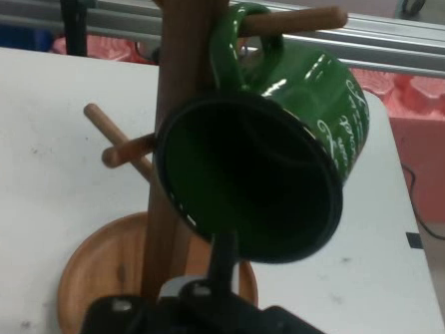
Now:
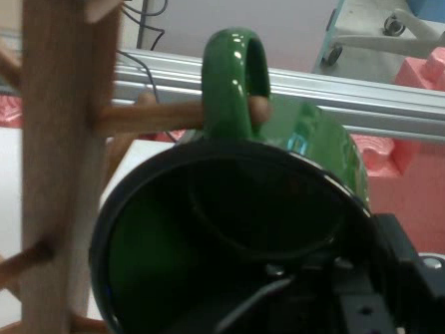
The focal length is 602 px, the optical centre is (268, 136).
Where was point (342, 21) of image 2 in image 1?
out of view
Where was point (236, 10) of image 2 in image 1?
out of view
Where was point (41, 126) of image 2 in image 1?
[177, 30]
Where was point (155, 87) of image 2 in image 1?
hidden
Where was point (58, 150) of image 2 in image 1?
[188, 49]
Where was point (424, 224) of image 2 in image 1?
out of view
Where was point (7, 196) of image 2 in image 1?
[122, 118]
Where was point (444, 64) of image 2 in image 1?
out of view
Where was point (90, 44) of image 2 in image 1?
out of view
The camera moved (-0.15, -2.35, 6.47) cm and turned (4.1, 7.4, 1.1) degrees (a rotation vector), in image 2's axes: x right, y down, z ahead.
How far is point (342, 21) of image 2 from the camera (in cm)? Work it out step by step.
In image 1: out of view, so can't triangulate
Depth by eye: about 226.3 cm
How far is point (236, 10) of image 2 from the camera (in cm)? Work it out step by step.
In image 1: out of view, so can't triangulate
Depth by eye: about 100.1 cm
